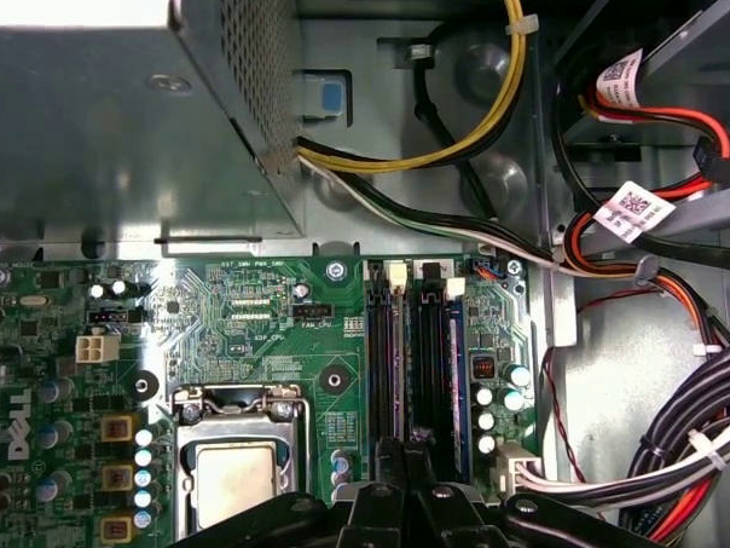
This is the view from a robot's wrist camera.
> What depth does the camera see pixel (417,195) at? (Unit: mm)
207 millimeters
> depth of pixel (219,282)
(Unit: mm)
193 millimeters
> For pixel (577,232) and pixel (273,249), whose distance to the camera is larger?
pixel (273,249)
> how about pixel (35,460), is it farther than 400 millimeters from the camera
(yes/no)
no
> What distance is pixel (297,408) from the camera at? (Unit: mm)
186 millimeters
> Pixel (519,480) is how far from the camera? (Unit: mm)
166 millimeters
